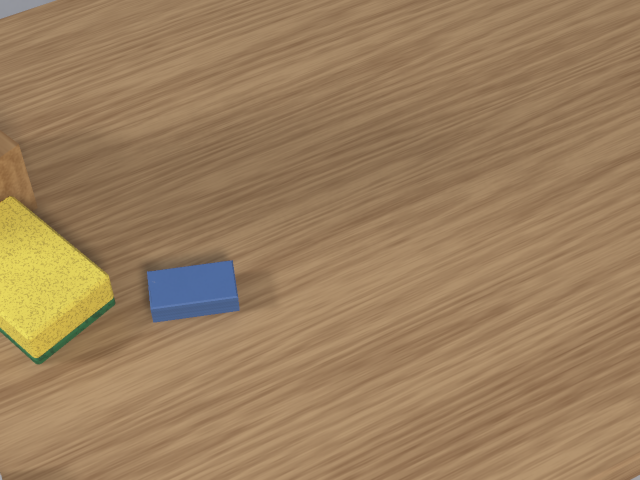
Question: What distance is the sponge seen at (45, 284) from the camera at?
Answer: 0.697 m

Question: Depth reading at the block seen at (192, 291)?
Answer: 0.710 m

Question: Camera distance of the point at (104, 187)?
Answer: 0.780 m

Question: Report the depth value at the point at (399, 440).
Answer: 0.665 m

